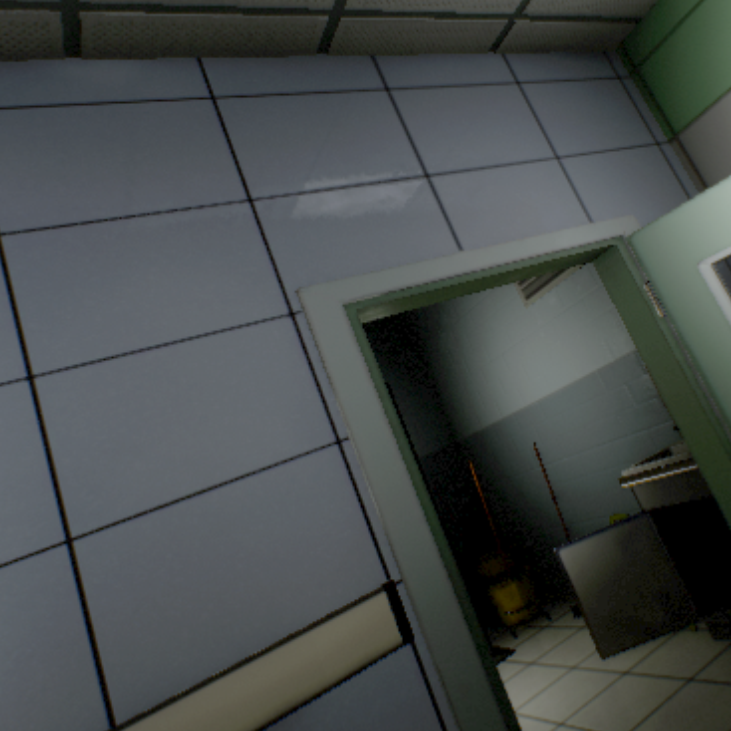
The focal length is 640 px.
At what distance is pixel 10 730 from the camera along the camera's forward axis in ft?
5.93

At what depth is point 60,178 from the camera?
7.41ft

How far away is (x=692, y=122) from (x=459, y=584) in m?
2.81

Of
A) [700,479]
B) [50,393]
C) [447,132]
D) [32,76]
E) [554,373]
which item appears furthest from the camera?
[554,373]

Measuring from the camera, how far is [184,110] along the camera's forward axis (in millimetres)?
2491

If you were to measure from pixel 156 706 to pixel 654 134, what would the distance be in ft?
11.5

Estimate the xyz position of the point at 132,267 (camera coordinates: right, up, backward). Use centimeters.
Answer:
(-77, 35, -224)

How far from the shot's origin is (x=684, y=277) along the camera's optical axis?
2.79 metres

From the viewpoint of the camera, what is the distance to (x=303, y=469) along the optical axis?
7.26 ft

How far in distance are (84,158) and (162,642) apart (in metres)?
1.58

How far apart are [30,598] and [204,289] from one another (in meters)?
1.00

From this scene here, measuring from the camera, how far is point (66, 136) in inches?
90.9

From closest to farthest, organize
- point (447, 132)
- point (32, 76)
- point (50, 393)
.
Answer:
point (50, 393)
point (32, 76)
point (447, 132)

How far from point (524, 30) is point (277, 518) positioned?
268 centimetres

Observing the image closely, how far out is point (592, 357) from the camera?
4.51 metres

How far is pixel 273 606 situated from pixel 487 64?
271 cm

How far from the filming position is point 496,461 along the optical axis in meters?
6.04

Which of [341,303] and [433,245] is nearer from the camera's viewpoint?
[341,303]

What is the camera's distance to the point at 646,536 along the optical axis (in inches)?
145

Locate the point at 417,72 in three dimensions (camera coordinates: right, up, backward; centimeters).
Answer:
(26, 145, -297)

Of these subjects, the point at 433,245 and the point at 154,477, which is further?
the point at 433,245

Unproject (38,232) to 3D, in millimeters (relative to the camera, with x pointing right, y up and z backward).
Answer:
(-1047, 454, -2182)
